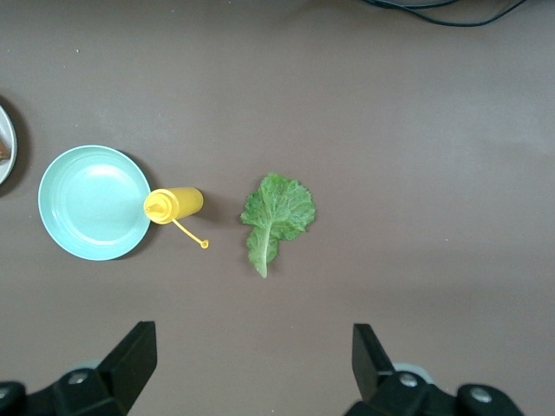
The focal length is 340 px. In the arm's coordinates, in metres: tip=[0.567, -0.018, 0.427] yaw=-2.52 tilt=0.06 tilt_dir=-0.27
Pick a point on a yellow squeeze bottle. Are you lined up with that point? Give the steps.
Yellow squeeze bottle: pixel (173, 205)
Going straight down, the gripper lands at: (279, 226)
Gap right in the image ~ -0.137 m
Gap up in the image ~ 0.045 m
Image right, in the arm's axes = (cos(yaw), sin(yaw)) = (cos(-2.52), sin(-2.52)) = (-0.813, -0.582)
Image up, in the arm's axes = (-sin(yaw), cos(yaw)) = (0.582, -0.813)
Move = gap right * image right + gap up * image up = -0.137 * (-0.813, -0.582) + 0.045 * (0.582, -0.813) = (0.138, 0.043) m
Goal = tip + move = (0.567, -0.018) + (0.138, 0.043) = (0.705, 0.025) m
Length of the move = sqrt(0.138**2 + 0.043**2) = 0.145 m
Lined up (within 0.02 m)? 0.145 >= 0.02, so no
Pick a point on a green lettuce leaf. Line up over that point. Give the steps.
Green lettuce leaf: pixel (277, 212)
Going straight down, the gripper lands at: (279, 226)
Gap right in the image ~ -0.003 m
Gap up in the image ~ 0.024 m
Image right, in the arm's axes = (cos(yaw), sin(yaw)) = (cos(-2.52), sin(-2.52)) = (-0.813, -0.582)
Image up, in the arm's axes = (-sin(yaw), cos(yaw)) = (0.582, -0.813)
Move = gap right * image right + gap up * image up = -0.003 * (-0.813, -0.582) + 0.024 * (0.582, -0.813) = (0.016, -0.018) m
Goal = tip + move = (0.567, -0.018) + (0.016, -0.018) = (0.583, -0.036) m
Length of the move = sqrt(0.016**2 + (-0.018)**2) = 0.024 m
Lined up to begin with (within 0.02 m)? 0.024 >= 0.02, so no
